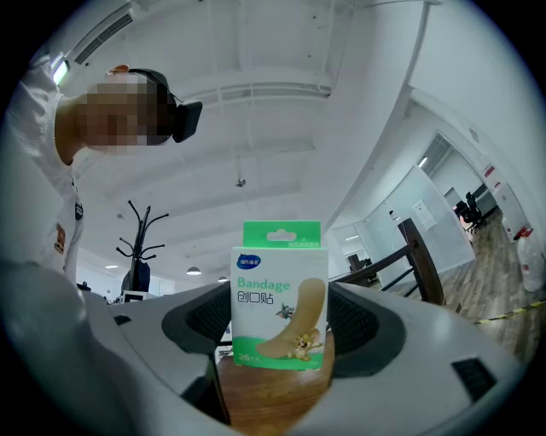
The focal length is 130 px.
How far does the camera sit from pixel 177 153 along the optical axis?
7.443ft

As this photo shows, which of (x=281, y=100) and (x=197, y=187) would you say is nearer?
(x=281, y=100)

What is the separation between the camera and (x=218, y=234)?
4.76 m

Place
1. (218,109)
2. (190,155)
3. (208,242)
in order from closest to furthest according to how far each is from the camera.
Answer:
1. (218,109)
2. (190,155)
3. (208,242)

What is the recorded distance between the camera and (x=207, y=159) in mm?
2627

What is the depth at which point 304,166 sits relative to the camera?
3497mm

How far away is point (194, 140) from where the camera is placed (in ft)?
7.19

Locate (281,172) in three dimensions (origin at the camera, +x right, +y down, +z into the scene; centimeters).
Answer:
(18.5, -134.1, 349.7)

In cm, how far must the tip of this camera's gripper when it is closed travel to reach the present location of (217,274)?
796.0

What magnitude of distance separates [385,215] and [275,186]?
3642 millimetres

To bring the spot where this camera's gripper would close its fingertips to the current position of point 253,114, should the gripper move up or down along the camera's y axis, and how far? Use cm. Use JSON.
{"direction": "up", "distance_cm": 208.2}

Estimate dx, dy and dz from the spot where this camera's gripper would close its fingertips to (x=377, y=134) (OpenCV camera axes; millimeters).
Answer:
(1393, -1201, 1163)

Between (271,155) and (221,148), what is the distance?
1.17 metres

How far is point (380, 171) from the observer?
3.13m

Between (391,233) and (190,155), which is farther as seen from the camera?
(391,233)

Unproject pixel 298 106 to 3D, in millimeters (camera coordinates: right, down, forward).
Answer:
(473, -2271, 2069)

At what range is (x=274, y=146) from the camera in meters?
2.76

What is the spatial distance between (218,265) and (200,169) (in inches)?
209.60

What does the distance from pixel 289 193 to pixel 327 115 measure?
259.1 cm

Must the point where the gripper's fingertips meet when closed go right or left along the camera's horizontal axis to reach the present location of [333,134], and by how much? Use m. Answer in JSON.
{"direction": "right", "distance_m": 1.146}

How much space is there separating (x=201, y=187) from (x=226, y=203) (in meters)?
0.87

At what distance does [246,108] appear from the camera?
192.3 cm

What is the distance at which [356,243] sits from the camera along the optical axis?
471.3cm

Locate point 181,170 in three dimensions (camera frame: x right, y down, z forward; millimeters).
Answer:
(-2263, -1198, 2619)

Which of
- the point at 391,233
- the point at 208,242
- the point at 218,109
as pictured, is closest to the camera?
the point at 218,109

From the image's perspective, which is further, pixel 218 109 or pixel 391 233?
pixel 391 233

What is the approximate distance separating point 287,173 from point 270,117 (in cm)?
165.3
